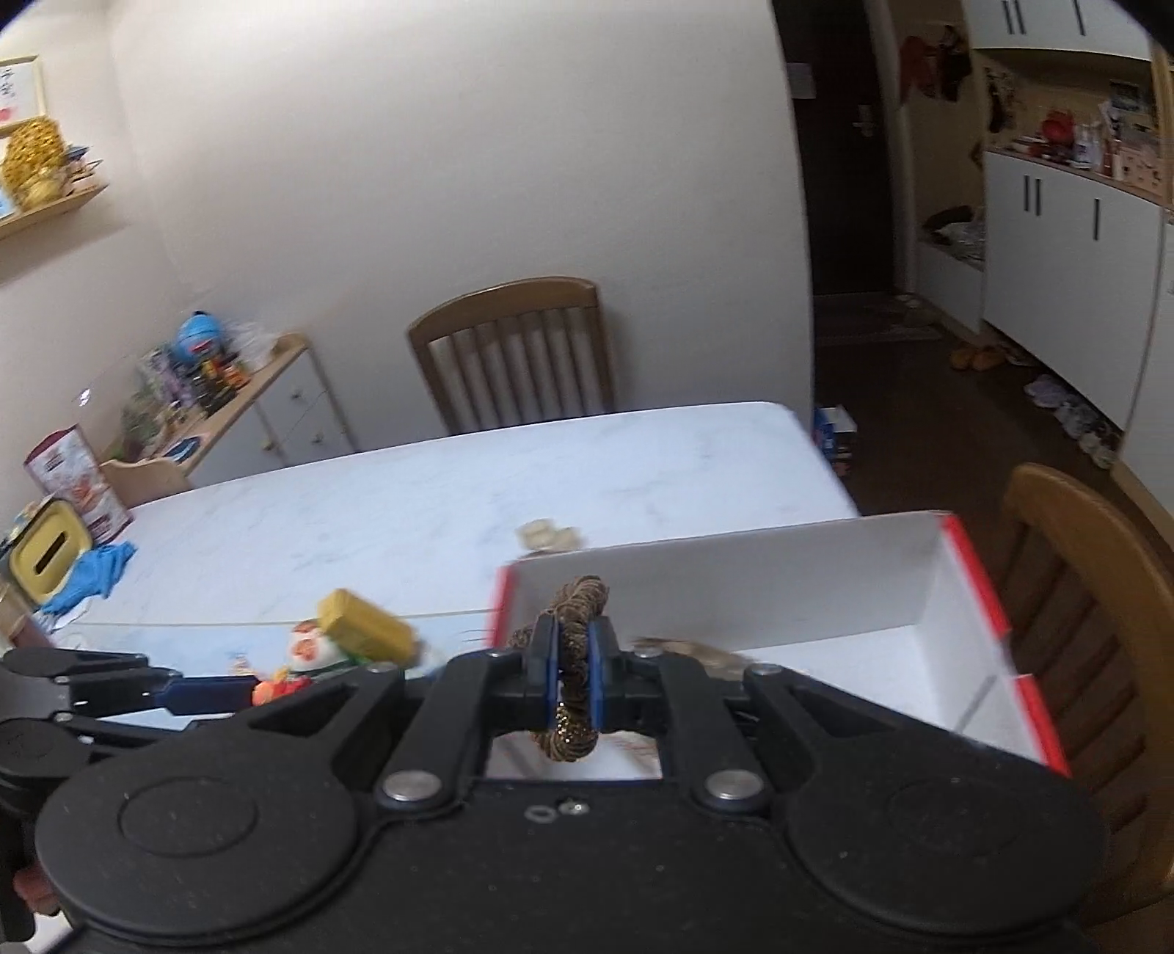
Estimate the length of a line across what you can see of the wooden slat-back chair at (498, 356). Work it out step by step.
Actual size ≈ 43.9 cm
Endpoints: (420, 369), (606, 340)
Apparent size = √((606 - 420)² + (369 - 340)²) = 188 px
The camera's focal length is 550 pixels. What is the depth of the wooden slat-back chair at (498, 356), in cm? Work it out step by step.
Distance from the camera = focal length · actual size / apparent size = 550 · 43.9 / 188 = 128.4 cm
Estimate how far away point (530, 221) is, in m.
1.13
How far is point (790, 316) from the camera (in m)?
1.24
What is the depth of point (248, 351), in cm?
116.1
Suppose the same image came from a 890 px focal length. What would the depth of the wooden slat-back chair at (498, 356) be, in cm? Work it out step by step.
Distance from the camera = focal length · actual size / apparent size = 890 · 43.9 / 188 = 207.8 cm
